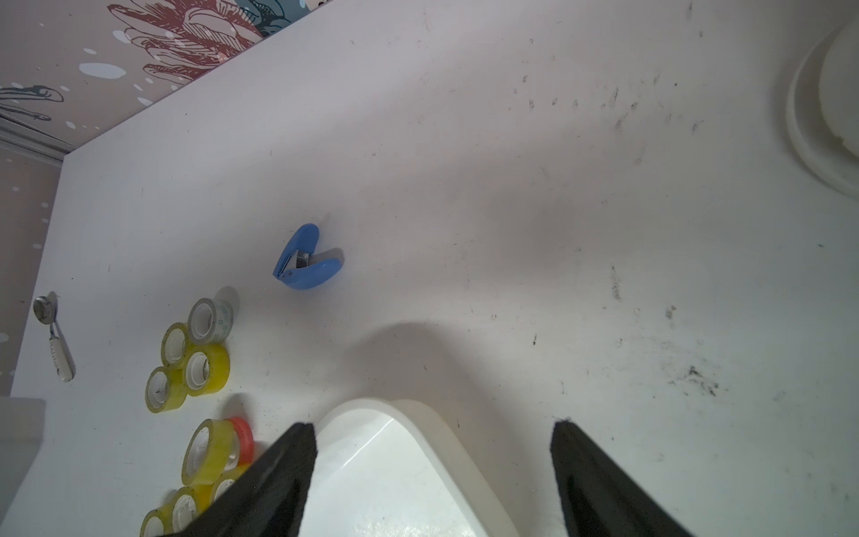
Horizontally, the blue clip near [302, 274] is offset from the gripper to the left.
Moving straight along its axis, the tool tip reaches the level of the blue clip near [302, 274] after 0.181 m.
